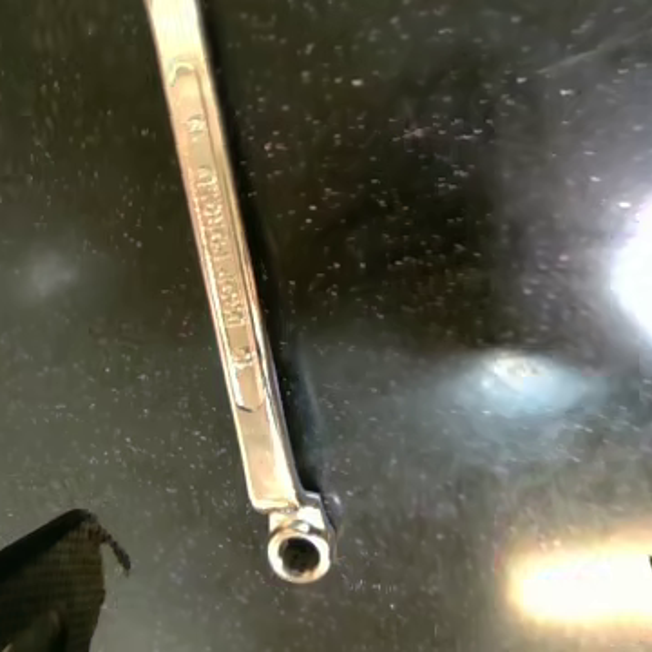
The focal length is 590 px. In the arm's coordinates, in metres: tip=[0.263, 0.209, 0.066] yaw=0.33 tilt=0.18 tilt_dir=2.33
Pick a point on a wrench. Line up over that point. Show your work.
Wrench: pixel (225, 272)
Where the gripper would land: (398, 400)
Offset right in the image: about -0.043 m
Offset up in the image: about 0.033 m
Image right, in the arm's axes = (cos(yaw), sin(yaw)) = (cos(0.33), sin(0.33)) = (0.946, 0.324)
Image up, in the arm's axes = (-sin(yaw), cos(yaw)) = (-0.324, 0.946)
Move = offset right * image right + offset up * image up = -0.043 * (0.946, 0.324) + 0.033 * (-0.324, 0.946) = (-0.051, 0.017) m
New position = tip + move = (0.263, 0.209) + (-0.051, 0.017) = (0.212, 0.226) m
Length of the move = sqrt((-0.051)^2 + 0.017^2) = 0.054 m
Lined up before moving (within 0.02 m)? 0.054 >= 0.02, so no
